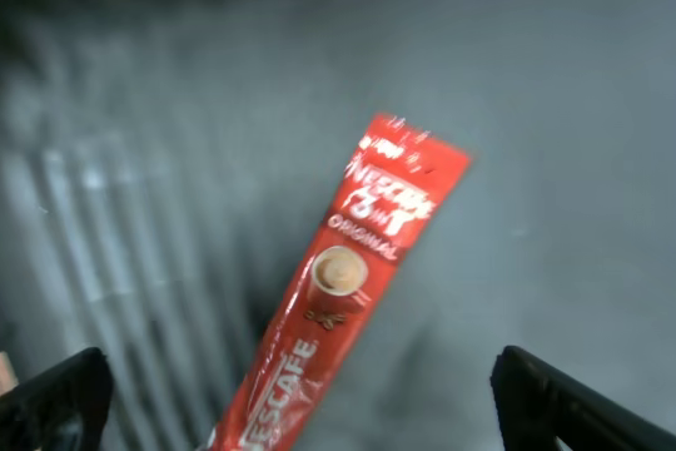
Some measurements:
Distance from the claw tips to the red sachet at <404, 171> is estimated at 7.6 cm.
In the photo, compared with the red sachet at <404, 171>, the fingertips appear lower.
